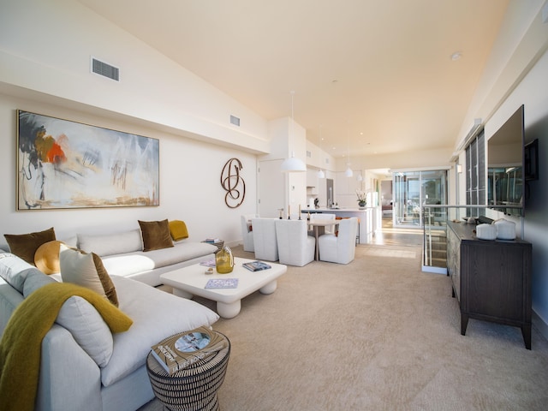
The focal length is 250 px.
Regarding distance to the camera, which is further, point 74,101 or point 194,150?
point 194,150

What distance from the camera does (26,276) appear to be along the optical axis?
154cm

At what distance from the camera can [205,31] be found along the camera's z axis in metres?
3.55

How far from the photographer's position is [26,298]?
1.30 meters

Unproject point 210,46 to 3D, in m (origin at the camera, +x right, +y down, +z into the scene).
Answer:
(-0.99, -2.46, 3.93)

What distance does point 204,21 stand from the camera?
3361 millimetres

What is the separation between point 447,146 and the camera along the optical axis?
1020 cm

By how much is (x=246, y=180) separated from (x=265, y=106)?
1924 mm

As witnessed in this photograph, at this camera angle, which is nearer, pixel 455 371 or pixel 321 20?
pixel 455 371

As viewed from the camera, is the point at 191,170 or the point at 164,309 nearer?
the point at 164,309

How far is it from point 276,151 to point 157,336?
19.5ft

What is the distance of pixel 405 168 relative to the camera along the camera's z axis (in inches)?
427

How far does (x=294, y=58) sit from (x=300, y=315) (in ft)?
12.5

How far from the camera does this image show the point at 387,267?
446 centimetres

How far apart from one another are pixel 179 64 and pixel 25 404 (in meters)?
4.91

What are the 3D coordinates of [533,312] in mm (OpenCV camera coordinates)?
(2518, 1036, 2473)

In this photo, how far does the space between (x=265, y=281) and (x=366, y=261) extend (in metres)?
2.81

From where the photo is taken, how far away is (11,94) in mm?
2955

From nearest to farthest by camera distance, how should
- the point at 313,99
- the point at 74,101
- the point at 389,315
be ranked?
the point at 389,315 → the point at 74,101 → the point at 313,99

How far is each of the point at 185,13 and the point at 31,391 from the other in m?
3.87

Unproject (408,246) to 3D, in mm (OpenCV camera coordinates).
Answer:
(3354, 1018, 6367)

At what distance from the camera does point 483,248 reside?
2.15 meters

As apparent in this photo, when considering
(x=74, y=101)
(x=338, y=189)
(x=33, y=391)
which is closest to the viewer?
(x=33, y=391)
